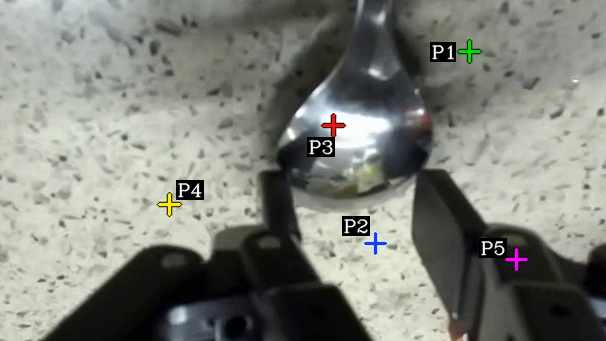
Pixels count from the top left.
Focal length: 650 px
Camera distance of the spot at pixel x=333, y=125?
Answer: 16.2 cm
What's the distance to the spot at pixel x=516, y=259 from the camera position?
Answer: 12.8 cm
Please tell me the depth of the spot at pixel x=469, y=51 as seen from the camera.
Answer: 16.1 cm
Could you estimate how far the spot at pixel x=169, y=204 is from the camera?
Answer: 18.4 cm
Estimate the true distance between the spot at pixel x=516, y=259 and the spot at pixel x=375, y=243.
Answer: 7.9 cm
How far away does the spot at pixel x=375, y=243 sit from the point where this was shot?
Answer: 20.5 cm
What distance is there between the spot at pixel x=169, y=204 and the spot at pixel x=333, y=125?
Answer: 5.5 cm
